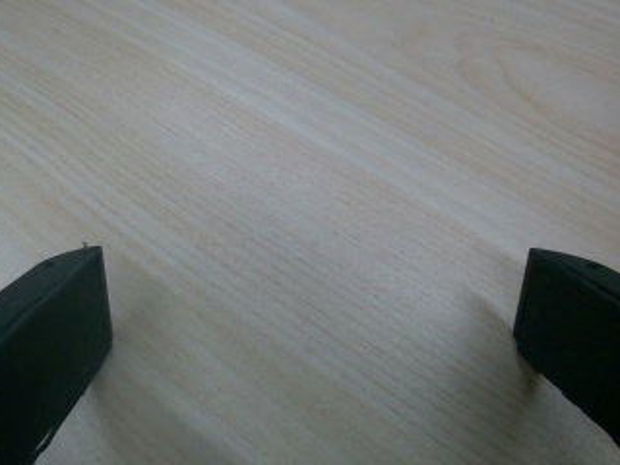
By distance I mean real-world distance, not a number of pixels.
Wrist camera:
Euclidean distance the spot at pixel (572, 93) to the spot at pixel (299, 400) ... 12.7 centimeters
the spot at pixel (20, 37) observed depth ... 13.5 centimeters
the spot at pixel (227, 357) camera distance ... 9.5 centimeters
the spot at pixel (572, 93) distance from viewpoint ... 14.0 centimeters
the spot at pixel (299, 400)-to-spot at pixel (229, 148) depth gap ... 2.9 centimeters
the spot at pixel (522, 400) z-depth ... 9.7 centimeters
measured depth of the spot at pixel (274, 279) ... 10.4 centimeters
